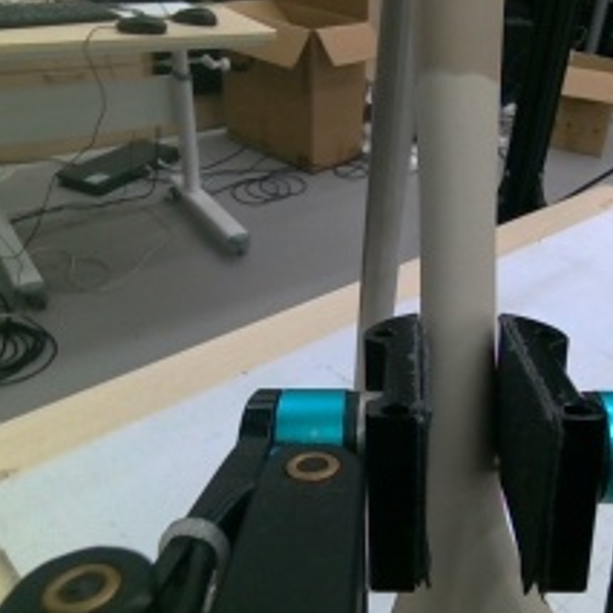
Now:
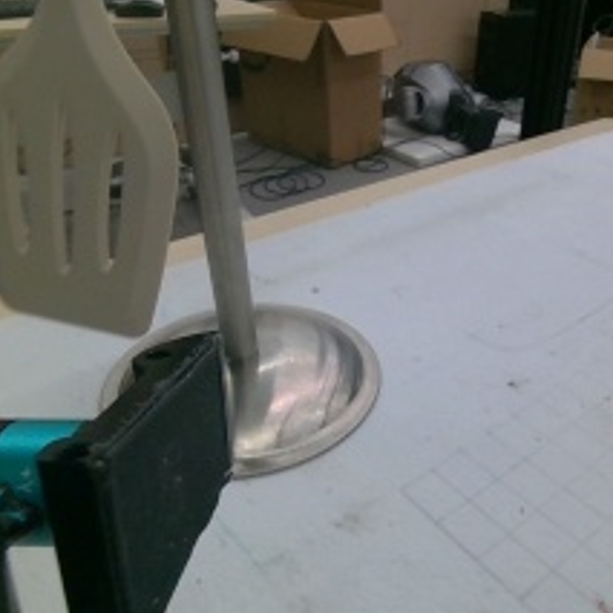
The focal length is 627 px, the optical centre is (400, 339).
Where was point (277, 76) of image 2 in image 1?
[261, 78]
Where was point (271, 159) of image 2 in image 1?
[251, 161]
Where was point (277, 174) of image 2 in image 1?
[258, 176]
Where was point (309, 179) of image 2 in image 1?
[291, 185]
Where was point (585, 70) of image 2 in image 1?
[559, 86]
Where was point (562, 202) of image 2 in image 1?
[587, 295]
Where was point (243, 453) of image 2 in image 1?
hidden
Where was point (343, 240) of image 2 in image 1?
hidden
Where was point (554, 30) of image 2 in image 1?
[544, 68]
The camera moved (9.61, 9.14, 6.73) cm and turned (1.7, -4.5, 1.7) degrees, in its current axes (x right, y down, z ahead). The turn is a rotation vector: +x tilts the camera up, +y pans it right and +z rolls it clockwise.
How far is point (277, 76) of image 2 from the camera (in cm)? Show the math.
In image 1: (261, 78)
Lens distortion: small
With the camera's turn undone = (261, 78) rotated by (-1.7, 4.5, -1.7) degrees = (306, 107)
Disparity in y = 107 − 76 = 31 px
Pixels from centre = 107 − 339 = -232 px
Depth = (focal length × move down − pixels from centre × move ahead) / disparity = (627 × 9.14 − (-232) × 6.73) / 31 = (5730.78 − (-1561.36)) / 31 = 7292.14 / 31 = 235.2 cm
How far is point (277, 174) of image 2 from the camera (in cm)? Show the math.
In image 1: (258, 176)
Lens distortion: small
With the camera's turn undone = (258, 176) rotated by (-1.7, 4.5, -1.7) degrees = (305, 201)
Disparity in x = 305 − 277 = 28 px
Pixels from centre = 305 − 400 = -95 px
Depth = (focal length × move right − pixels from centre × move ahead) / disparity = (627 × 9.61 − (-95) × 6.73) / 28 = (6025.47 − (-639.35)) / 28 = 6664.82 / 28 = 238.0 cm
